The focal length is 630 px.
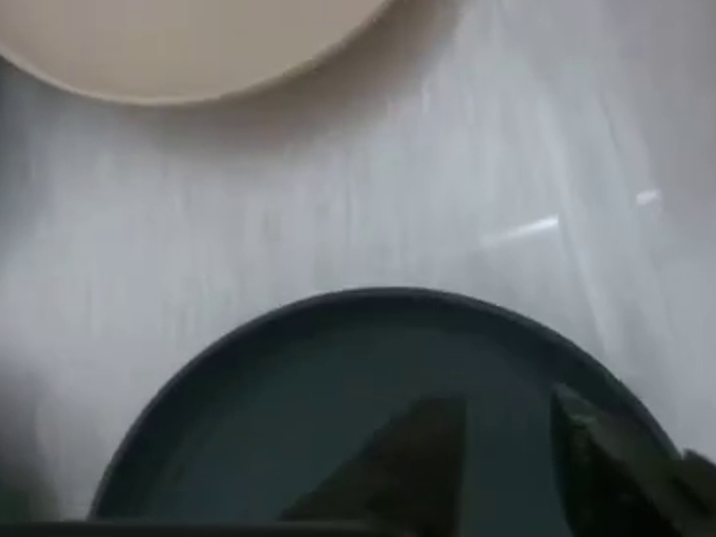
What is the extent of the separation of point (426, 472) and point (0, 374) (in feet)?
0.755

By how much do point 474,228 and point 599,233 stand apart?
0.140 ft

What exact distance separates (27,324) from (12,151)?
0.072m

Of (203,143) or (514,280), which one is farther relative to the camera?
(203,143)

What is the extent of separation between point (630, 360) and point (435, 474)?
0.149 m

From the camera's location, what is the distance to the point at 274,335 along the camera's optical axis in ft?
0.649

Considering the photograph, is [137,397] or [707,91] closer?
[707,91]

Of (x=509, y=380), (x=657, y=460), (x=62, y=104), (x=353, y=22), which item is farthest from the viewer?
(x=62, y=104)

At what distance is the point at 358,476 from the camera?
2.66 inches

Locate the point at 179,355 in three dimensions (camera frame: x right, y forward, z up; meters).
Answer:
(-0.063, 0.233, -0.032)

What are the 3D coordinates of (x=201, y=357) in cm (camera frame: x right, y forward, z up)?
(-4.8, 20.0, -2.8)

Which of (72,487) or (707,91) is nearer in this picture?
(707,91)

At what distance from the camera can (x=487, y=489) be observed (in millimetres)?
185

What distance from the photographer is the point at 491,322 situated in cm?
18.4

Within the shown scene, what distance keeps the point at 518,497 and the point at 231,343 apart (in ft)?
0.330

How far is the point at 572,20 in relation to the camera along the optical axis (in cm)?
21.7

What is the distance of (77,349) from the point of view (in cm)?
24.3

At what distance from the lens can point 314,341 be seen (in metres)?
0.197

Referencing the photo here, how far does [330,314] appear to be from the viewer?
7.68 inches

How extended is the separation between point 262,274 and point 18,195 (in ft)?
0.354

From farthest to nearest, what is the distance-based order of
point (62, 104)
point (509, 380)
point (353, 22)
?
1. point (62, 104)
2. point (353, 22)
3. point (509, 380)

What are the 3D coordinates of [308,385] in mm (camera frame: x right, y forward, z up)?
(-15, 198, -37)

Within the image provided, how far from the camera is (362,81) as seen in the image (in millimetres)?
232
